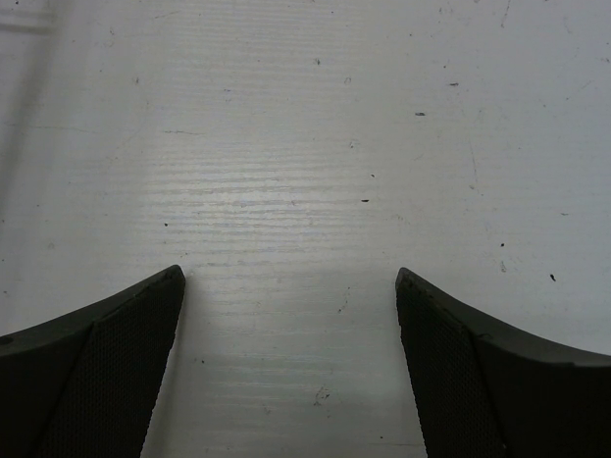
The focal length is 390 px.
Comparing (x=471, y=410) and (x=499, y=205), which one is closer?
(x=471, y=410)

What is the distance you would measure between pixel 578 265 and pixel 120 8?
0.23 metres

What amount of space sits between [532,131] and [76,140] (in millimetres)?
198

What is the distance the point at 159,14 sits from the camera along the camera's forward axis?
179mm

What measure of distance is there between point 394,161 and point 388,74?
0.04 meters

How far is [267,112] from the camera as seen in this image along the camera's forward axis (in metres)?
0.17

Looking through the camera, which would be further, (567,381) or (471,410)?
(471,410)

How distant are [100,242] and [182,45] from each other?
9.6 centimetres

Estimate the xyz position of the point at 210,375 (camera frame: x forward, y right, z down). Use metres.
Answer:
(0.144, -0.036, 0.055)

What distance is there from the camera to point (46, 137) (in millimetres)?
164

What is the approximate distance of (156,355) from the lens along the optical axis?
122 mm

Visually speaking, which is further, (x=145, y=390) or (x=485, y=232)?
(x=485, y=232)

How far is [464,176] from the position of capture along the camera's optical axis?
163mm

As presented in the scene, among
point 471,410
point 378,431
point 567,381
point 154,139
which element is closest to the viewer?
point 567,381

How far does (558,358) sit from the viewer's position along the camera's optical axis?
66mm

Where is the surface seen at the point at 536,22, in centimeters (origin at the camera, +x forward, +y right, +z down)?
(18.0, 10.9, -9.7)

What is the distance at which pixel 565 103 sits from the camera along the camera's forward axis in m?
0.17

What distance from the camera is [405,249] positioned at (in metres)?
0.15

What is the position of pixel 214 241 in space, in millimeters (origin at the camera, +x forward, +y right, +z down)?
(155, -37, 5)

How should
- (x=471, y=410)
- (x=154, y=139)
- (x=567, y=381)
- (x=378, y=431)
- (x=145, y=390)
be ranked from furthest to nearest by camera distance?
(x=154, y=139) → (x=378, y=431) → (x=145, y=390) → (x=471, y=410) → (x=567, y=381)

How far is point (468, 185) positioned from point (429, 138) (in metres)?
0.03

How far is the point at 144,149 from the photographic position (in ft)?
0.54

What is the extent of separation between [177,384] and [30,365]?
8.4cm
